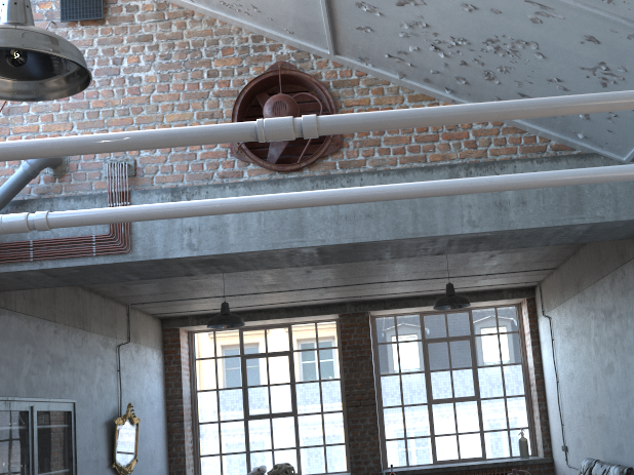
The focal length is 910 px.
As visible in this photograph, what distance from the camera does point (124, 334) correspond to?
14377mm

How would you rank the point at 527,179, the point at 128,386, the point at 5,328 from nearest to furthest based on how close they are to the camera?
the point at 527,179 < the point at 5,328 < the point at 128,386

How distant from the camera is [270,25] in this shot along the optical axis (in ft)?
28.4

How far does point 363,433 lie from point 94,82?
9.26 meters

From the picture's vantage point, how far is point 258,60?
8.89 m

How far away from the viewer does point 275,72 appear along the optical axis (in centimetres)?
880

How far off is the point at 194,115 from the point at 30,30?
576cm

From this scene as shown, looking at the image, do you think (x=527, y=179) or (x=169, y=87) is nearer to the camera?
(x=527, y=179)

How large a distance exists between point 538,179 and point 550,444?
38.9 feet

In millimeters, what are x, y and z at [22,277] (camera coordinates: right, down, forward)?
(-2799, 385, 8931)

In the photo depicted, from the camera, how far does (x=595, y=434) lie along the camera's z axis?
12.3 metres

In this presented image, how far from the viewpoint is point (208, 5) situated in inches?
347

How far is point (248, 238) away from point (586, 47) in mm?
3519

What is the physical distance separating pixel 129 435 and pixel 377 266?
4.59 m

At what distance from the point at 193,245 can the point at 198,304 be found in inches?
272

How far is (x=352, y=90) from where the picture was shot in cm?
876

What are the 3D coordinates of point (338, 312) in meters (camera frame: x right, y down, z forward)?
(0.39, 1.36, 16.55)

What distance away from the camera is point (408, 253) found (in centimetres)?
917

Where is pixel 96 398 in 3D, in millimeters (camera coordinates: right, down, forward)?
(-3015, 2221, 12775)

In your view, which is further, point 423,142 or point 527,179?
point 423,142

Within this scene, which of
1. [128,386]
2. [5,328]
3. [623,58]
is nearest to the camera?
[623,58]

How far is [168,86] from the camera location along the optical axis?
351 inches
